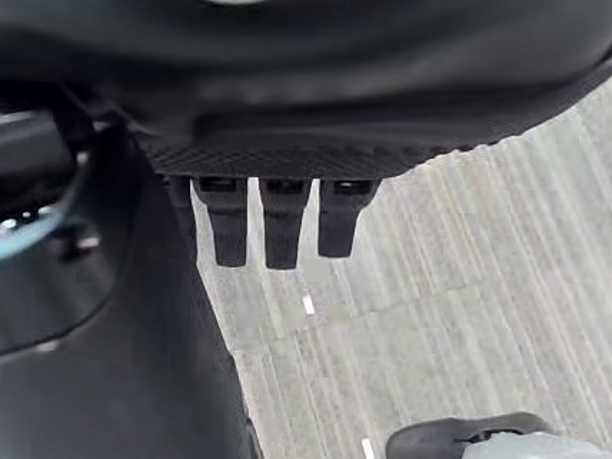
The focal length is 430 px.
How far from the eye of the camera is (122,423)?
60 millimetres

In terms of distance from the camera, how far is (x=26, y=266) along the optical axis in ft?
0.15

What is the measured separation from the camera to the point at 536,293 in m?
0.67

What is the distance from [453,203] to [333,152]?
2.198 ft

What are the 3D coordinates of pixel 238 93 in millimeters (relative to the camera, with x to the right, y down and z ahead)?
(-9, -17, 54)

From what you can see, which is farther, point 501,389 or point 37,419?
point 501,389

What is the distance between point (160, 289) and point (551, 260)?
2.380 feet

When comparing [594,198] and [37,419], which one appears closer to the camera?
[37,419]

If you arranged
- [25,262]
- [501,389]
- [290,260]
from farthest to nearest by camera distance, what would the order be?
1. [501,389]
2. [290,260]
3. [25,262]

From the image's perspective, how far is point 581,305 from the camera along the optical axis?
0.66m

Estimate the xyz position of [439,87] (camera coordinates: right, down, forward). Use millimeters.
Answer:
(17, -18, 57)

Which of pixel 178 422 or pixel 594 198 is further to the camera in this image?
pixel 594 198

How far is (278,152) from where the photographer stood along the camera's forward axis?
2.99 inches

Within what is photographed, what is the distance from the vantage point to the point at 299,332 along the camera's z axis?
0.71 meters

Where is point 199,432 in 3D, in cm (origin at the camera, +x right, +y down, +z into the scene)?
(-1.8, 3.4, 7.1)

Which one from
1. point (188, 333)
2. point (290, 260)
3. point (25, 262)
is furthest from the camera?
point (290, 260)

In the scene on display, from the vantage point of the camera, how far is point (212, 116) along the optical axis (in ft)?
0.18

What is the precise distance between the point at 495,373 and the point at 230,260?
0.60 meters

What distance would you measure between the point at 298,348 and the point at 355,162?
658mm

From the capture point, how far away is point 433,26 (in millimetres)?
50

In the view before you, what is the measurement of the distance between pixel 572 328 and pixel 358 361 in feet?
0.99

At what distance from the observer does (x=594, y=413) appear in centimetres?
63.2

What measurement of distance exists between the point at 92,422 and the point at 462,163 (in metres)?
0.73
